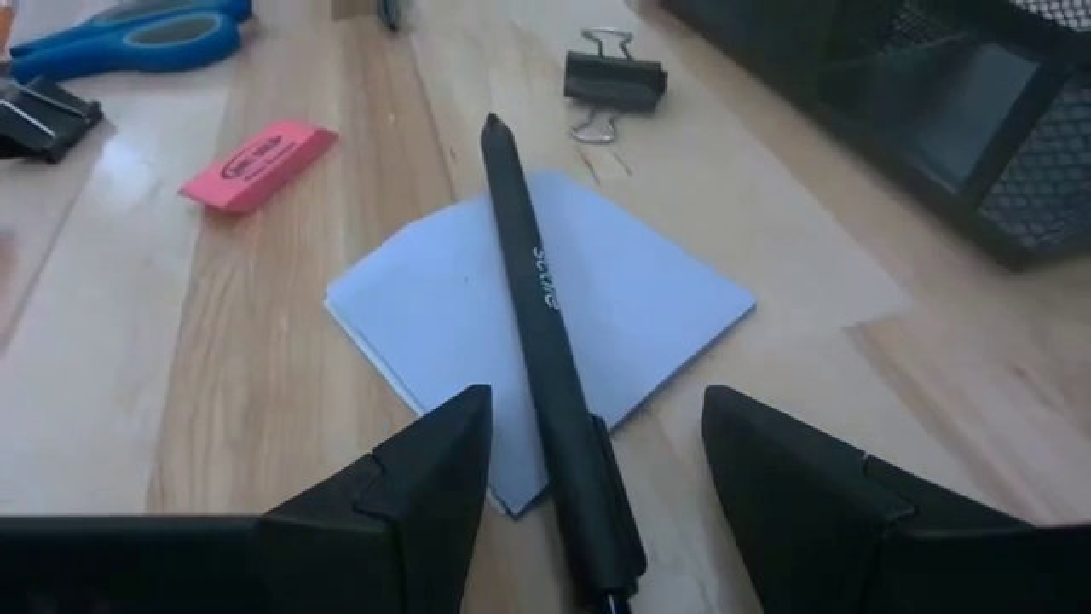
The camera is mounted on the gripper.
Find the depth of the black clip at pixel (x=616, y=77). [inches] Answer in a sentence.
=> The depth of the black clip at pixel (x=616, y=77) is 7.4 inches.
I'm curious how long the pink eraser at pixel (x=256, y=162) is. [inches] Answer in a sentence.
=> The true length of the pink eraser at pixel (x=256, y=162), not its pixel size, is 1.8 inches.
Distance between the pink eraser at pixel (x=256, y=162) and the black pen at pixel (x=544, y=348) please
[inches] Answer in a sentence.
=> A string stretched from the pink eraser at pixel (x=256, y=162) to the black pen at pixel (x=544, y=348) would measure 4.9 inches.
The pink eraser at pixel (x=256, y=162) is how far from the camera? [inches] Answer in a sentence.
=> By my estimate, the pink eraser at pixel (x=256, y=162) is 7.0 inches from the camera.
